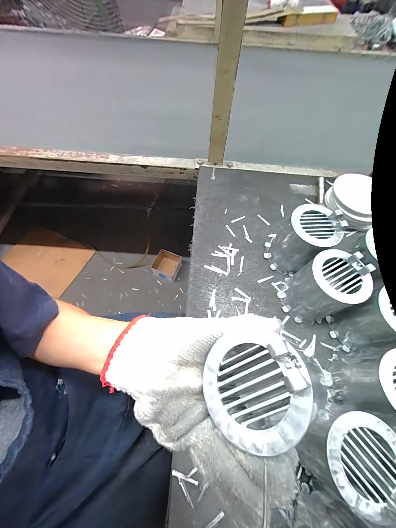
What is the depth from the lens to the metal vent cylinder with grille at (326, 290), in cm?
35.6
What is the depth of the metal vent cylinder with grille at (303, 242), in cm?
39.5
